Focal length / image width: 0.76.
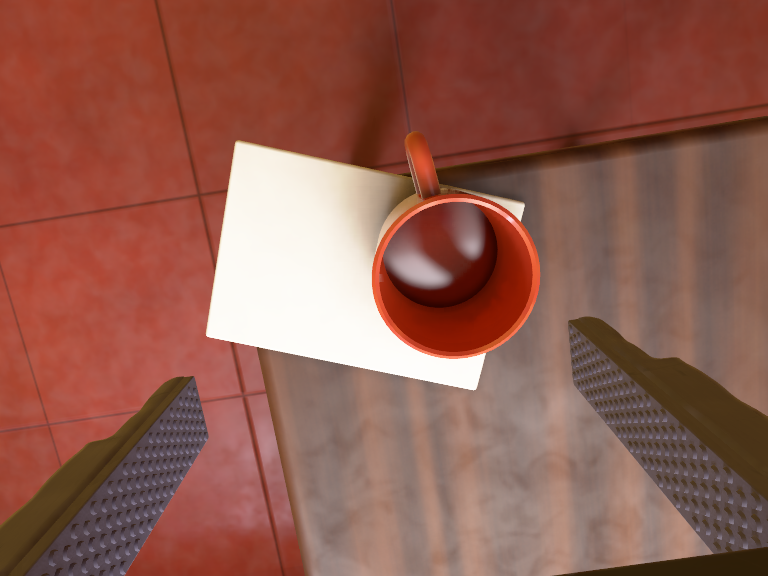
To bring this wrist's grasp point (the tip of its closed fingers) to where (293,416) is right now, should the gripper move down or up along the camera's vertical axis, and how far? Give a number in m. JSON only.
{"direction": "down", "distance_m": 0.064}

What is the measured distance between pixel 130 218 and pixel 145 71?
27.7 centimetres

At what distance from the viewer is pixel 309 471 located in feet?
1.480

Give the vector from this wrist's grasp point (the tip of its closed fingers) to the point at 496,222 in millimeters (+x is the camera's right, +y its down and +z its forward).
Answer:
(70, -73, 164)

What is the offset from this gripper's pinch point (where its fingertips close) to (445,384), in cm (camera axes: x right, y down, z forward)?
(4.5, 3.8, 22.6)

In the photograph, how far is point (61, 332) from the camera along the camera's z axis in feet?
3.964

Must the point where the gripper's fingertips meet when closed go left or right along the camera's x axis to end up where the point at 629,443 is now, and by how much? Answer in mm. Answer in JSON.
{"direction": "right", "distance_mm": 65}

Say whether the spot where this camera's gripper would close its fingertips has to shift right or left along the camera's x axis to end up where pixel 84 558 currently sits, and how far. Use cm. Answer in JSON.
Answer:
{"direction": "left", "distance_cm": 6.4}

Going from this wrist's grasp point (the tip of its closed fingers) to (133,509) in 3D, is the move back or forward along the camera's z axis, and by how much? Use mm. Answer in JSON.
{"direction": "back", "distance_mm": 56}

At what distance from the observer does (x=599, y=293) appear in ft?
1.381

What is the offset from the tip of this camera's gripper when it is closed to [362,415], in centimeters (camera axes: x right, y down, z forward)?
(-1.6, 6.3, 23.5)

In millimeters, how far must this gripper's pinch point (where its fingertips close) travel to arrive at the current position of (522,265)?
159

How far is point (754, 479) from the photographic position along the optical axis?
102 mm

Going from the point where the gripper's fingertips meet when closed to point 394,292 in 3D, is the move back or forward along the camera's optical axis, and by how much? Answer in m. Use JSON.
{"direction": "forward", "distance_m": 0.184}

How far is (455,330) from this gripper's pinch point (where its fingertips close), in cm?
16.1

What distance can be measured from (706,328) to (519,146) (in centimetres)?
76.3

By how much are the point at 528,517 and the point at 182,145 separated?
94.5cm

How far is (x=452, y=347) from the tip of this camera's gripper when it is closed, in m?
0.132

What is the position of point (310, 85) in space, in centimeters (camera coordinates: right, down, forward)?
(-13.7, -37.7, 110.3)

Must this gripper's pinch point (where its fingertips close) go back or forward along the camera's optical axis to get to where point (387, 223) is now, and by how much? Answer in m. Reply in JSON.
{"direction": "forward", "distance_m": 0.143}
